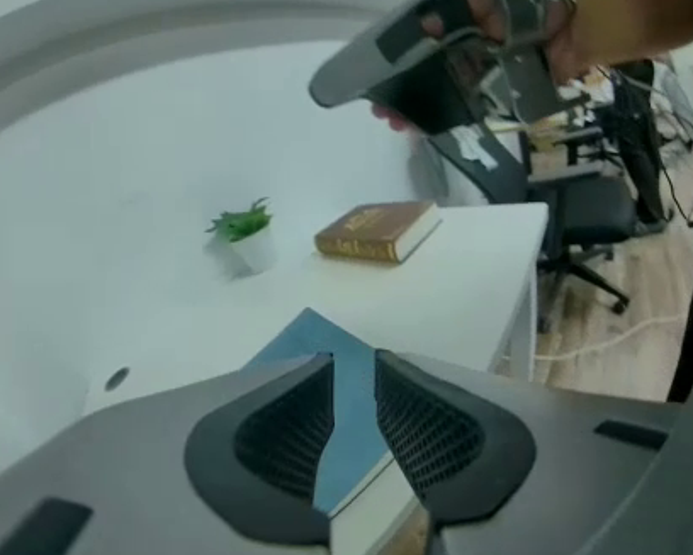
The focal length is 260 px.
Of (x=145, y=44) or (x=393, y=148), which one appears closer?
(x=145, y=44)

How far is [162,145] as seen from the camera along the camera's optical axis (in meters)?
0.45

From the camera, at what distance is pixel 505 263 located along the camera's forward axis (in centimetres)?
31.4

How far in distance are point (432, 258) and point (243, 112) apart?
0.59m

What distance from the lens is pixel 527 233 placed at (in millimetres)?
343

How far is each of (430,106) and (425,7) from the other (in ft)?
0.21

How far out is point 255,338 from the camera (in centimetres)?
39.4

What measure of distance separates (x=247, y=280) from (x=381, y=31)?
583 mm

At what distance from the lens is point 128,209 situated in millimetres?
441

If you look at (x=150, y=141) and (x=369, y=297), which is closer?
(x=369, y=297)

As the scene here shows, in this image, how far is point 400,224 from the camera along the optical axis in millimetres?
432

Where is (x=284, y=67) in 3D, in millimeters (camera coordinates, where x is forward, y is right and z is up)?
(583, -186, 613)

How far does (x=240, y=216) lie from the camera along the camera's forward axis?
58.8cm

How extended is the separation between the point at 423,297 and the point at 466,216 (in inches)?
9.09

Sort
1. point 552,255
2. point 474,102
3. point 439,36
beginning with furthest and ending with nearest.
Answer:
point 552,255, point 474,102, point 439,36

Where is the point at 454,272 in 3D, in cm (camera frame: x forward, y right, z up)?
(34.4, 15.0, 0.4)

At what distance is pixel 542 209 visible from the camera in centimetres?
37.6
